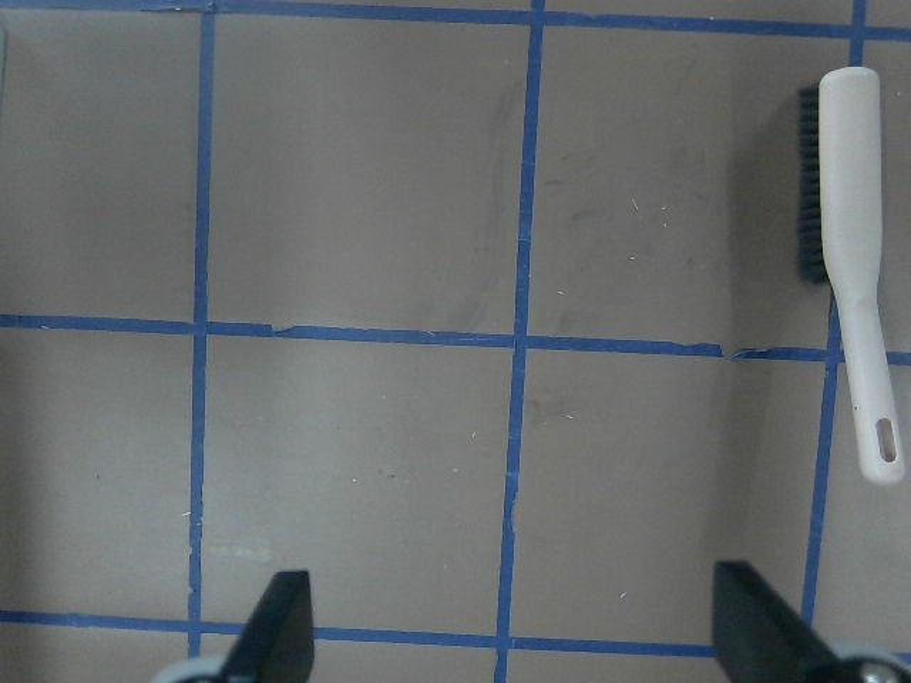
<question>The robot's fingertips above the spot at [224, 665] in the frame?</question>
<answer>yes</answer>
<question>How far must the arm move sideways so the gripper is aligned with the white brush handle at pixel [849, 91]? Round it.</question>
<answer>right: 0.25 m</answer>
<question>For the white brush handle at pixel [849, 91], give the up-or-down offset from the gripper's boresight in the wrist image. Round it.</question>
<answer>up: 0.20 m</answer>
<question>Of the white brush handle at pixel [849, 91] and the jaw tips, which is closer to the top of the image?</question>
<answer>the white brush handle at pixel [849, 91]</answer>
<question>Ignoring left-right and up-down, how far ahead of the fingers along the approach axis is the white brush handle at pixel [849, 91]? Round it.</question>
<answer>0.30 m</answer>
